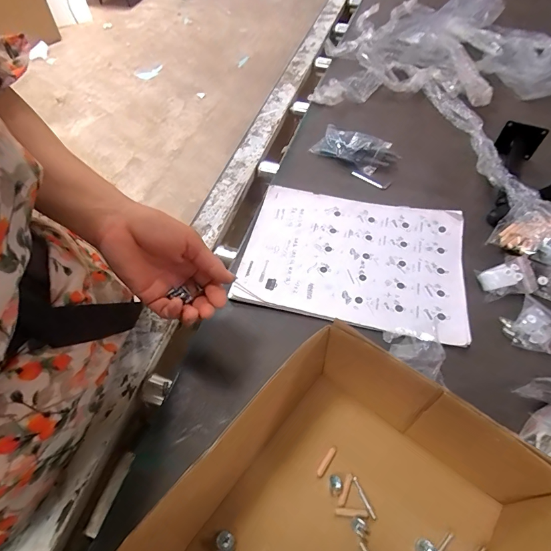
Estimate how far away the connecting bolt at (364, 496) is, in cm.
33.1
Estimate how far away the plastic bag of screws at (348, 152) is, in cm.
61.1
